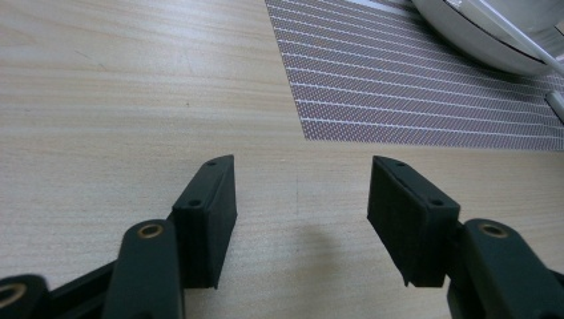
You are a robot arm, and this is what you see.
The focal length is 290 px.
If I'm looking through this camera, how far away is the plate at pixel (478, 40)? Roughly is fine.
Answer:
24 cm
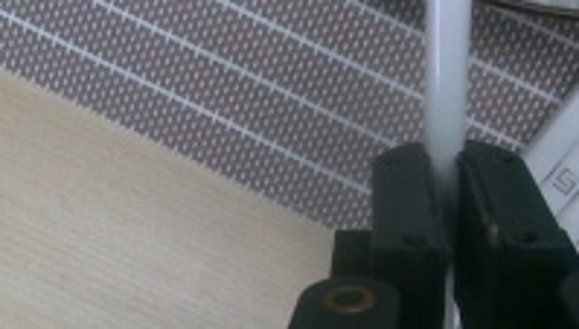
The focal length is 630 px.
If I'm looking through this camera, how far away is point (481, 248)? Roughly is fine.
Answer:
8 cm
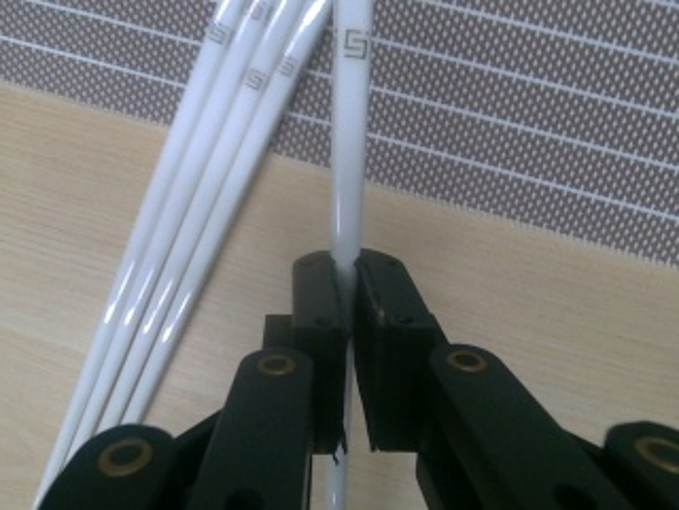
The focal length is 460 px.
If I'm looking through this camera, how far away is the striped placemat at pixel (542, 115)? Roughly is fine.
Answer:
13 cm
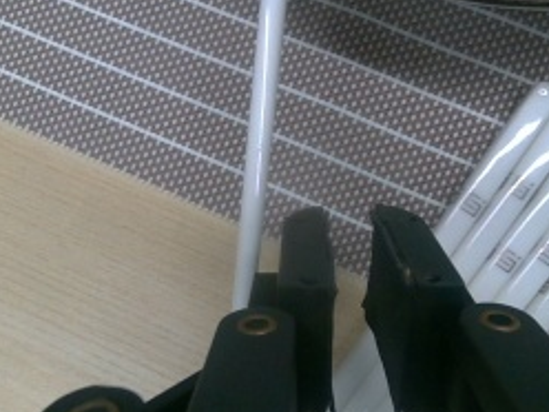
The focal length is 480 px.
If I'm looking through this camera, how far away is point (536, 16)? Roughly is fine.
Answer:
12 cm
